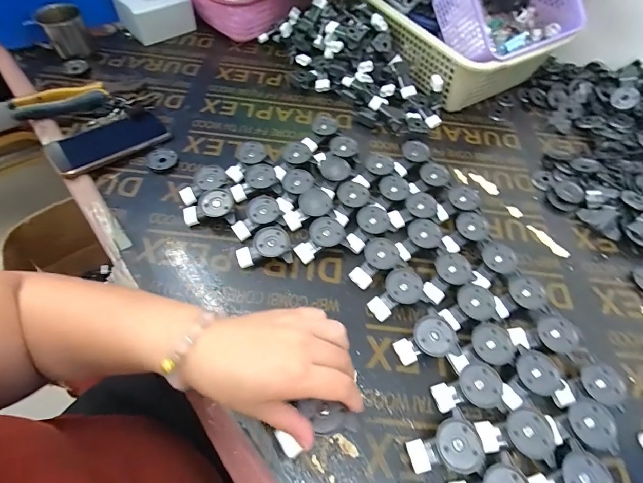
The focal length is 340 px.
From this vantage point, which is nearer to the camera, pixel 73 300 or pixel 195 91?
pixel 73 300

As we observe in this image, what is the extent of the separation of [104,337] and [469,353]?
36.1 cm

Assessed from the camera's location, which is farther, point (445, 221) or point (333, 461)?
point (445, 221)

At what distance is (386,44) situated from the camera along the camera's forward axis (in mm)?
612

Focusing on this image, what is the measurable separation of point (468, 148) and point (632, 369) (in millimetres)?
377

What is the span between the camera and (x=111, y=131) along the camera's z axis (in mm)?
536

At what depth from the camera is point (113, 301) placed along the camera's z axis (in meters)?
0.307

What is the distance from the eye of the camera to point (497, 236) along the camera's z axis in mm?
483

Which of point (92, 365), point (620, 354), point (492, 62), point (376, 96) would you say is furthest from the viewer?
point (376, 96)

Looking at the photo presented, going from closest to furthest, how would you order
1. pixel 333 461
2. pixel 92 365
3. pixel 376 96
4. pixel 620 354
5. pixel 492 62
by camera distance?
pixel 92 365
pixel 333 461
pixel 620 354
pixel 492 62
pixel 376 96

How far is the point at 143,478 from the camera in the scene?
0.300m

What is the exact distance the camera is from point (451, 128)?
0.606m

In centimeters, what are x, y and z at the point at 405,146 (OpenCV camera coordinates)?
(13.2, -14.8, 53.5)

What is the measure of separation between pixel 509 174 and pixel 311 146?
327mm

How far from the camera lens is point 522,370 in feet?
1.191

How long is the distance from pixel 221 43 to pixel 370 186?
0.450 metres

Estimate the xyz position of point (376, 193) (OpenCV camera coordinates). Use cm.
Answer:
(8.2, -7.2, 51.2)

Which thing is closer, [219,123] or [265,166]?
[265,166]

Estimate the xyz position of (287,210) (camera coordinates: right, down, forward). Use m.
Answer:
(-0.047, -0.042, 0.472)

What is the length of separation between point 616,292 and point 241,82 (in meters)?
0.670

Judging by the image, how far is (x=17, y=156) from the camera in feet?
3.411

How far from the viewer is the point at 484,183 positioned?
1.765 feet

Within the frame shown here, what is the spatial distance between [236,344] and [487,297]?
0.970 feet
